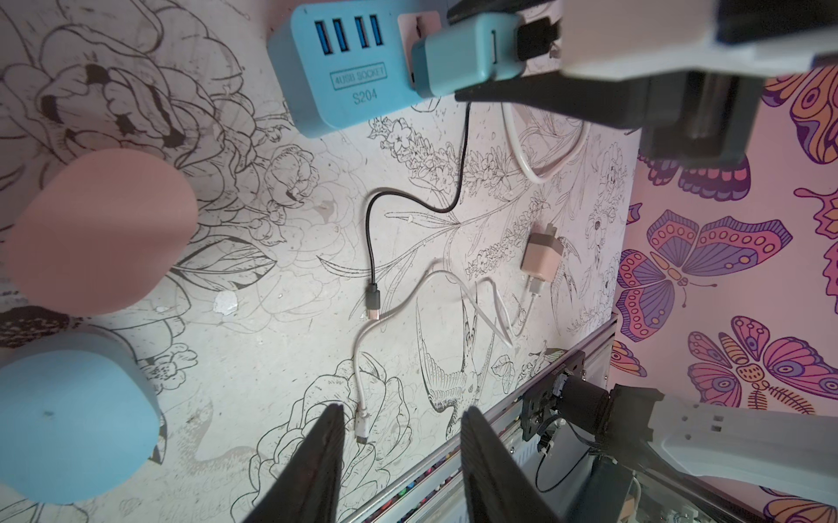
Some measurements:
### How far sideways, vertically and forward or back is the pink charger at pixel (100, 235) from the tool tip?
4.2 inches left / 1.9 inches up / 1.3 inches forward

### Say whether I should move up or down, in my camera's view, to point at the blue power strip at pixel (336, 51).
up

### Is the blue power strip at pixel (336, 51) located on the left relative to the gripper in this image? True or false?
true

